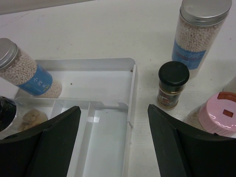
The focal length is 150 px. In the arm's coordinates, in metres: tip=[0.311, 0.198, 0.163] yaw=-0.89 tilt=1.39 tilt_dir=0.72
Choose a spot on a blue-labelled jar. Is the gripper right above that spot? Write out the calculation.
Blue-labelled jar: pixel (201, 33)
Going straight down, the gripper lands at: (133, 136)
Gap right in the picture: about 0.116 m
Gap up in the picture: about 0.104 m
Picture right, in the arm's axes = (cos(yaw), sin(yaw)) = (cos(-0.89), sin(-0.89)) = (0.629, -0.777)
Picture up, in the arm's axes = (-sin(yaw), cos(yaw)) = (0.777, 0.629)
Move = gap right * picture right + gap up * picture up = 0.116 * (0.629, -0.777) + 0.104 * (0.777, 0.629) = (0.154, -0.025) m
Target = tip + move = (0.311, 0.198) + (0.154, -0.025) = (0.465, 0.173) m
Distance to move = sqrt(0.154^2 + (-0.025)^2) = 0.156 m
Lined up (within 0.02 m)? 0.156 >= 0.02, so no
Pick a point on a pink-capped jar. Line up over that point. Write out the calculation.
Pink-capped jar: pixel (221, 114)
Going straight down, the gripper lands at: (133, 136)
Gap right in the picture: about 0.113 m
Gap up in the picture: about -0.004 m
Picture right, in the arm's axes = (cos(yaw), sin(yaw)) = (cos(-0.89), sin(-0.89)) = (0.629, -0.777)
Picture up, in the arm's axes = (-sin(yaw), cos(yaw)) = (0.777, 0.629)
Move = gap right * picture right + gap up * picture up = 0.113 * (0.629, -0.777) + (-0.004) * (0.777, 0.629) = (0.068, -0.090) m
Target = tip + move = (0.311, 0.198) + (0.068, -0.090) = (0.379, 0.108) m
Distance to move = sqrt(0.068^2 + (-0.090)^2) = 0.113 m
Lined up before moving (within 0.02 m)? 0.113 >= 0.02, so no
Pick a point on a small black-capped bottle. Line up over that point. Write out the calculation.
Small black-capped bottle: pixel (172, 86)
Going straight down, the gripper lands at: (133, 136)
Gap right in the picture: about 0.069 m
Gap up in the picture: about 0.042 m
Picture right, in the arm's axes = (cos(yaw), sin(yaw)) = (cos(-0.89), sin(-0.89)) = (0.629, -0.777)
Picture up, in the arm's axes = (-sin(yaw), cos(yaw)) = (0.777, 0.629)
Move = gap right * picture right + gap up * picture up = 0.069 * (0.629, -0.777) + 0.042 * (0.777, 0.629) = (0.076, -0.027) m
Target = tip + move = (0.311, 0.198) + (0.076, -0.027) = (0.387, 0.171) m
Distance to move = sqrt(0.076^2 + (-0.027)^2) = 0.081 m
Lined up before moving (within 0.02 m)? 0.081 >= 0.02, so no
